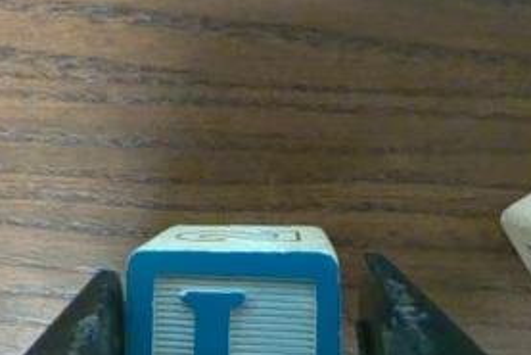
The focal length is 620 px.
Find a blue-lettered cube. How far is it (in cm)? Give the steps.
Location: (232, 284)
Edge pixels: (127, 332), (338, 332)
Size in the image = 338 − 127 = 211 px
Real size ≈ 2.8 cm
Distance from the camera = focal length × real size / size in the image = 620 × 2.8 / 211 = 8.2 cm
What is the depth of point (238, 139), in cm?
12.0
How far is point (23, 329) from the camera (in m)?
0.119
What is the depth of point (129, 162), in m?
0.121
